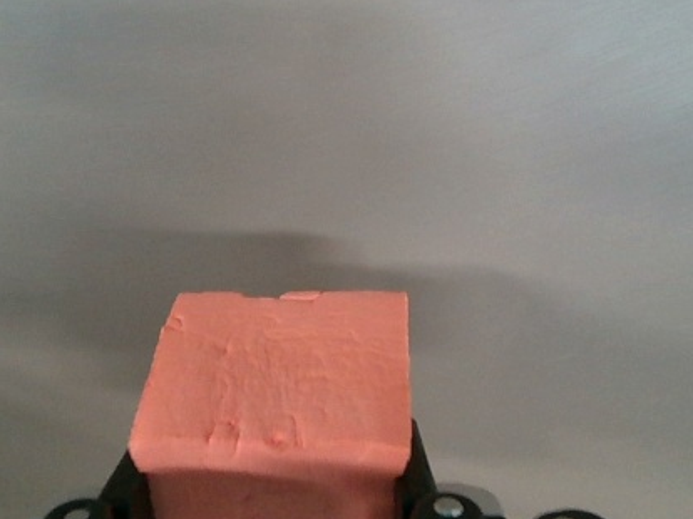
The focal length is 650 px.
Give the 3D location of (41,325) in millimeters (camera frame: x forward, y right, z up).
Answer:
(264, -126, -27)

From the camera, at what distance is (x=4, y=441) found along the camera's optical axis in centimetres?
28.5

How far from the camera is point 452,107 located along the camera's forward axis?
0.729 ft

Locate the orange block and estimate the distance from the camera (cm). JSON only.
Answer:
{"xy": [272, 387], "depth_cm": 14.4}

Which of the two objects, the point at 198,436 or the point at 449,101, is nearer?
the point at 198,436

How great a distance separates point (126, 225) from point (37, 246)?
0.129 feet

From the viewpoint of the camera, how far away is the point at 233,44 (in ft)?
0.724

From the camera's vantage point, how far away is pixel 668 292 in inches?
9.38

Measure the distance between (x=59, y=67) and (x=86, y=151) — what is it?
32 mm

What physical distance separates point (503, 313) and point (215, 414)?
0.139 metres

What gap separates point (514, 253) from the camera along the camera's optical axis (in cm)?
23.8

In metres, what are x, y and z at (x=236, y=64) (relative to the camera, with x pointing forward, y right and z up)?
(0.223, -0.039, 0.069)

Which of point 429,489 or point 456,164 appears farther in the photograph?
point 456,164

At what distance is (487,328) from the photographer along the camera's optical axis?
24.9 cm

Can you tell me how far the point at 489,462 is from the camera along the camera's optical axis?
0.267 m

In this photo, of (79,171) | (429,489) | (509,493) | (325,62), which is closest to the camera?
(429,489)

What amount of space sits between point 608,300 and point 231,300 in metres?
0.146

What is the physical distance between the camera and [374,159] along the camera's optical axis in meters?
0.231
